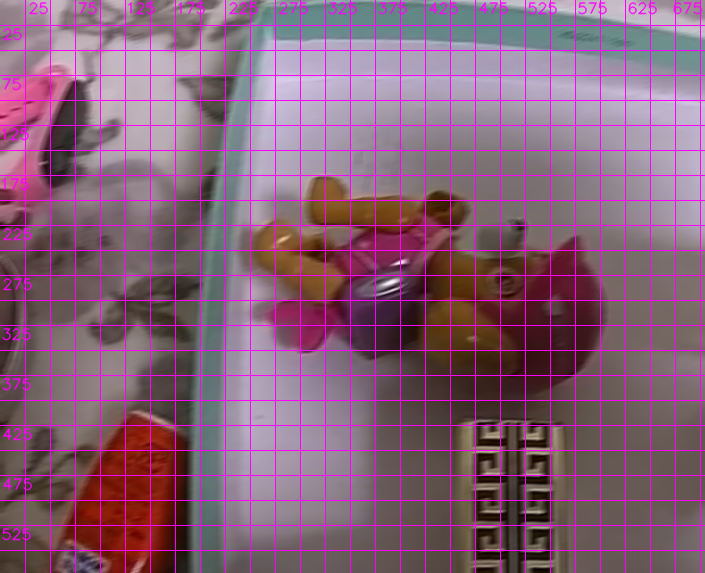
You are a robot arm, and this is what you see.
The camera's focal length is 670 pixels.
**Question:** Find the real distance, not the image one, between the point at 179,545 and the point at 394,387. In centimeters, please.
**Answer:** My estimate is 6.6 cm.

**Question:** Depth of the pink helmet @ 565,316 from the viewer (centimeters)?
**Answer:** The camera is 13.7 cm from the pink helmet @ 565,316.

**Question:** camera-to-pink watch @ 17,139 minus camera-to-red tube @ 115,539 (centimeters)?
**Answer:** About 9.3 cm.

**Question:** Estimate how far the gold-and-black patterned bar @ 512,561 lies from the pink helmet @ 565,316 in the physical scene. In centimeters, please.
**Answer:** Just about 5.4 cm.

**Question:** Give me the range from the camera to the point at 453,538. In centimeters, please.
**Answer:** About 14.5 cm from the camera.

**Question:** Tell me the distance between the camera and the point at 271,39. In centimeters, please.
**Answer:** 21.5 cm.

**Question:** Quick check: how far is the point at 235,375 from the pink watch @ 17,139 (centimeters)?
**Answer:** Approximately 14.0 cm.

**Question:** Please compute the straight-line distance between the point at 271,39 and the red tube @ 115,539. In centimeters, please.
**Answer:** It's about 16.1 cm.

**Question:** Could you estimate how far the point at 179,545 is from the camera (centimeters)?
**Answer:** The point at 179,545 sits about 14.2 cm away.

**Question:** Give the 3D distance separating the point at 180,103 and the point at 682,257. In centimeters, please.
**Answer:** Estimated: 17.6 cm.

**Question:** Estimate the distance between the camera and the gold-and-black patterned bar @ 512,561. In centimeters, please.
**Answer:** 11.0 cm or so.

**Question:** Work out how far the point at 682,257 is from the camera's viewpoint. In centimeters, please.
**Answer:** About 18.9 cm from the camera.

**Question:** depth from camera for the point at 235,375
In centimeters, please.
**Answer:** Estimated at 16.2 cm.

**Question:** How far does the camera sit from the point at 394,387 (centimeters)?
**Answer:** Roughly 16.6 cm.

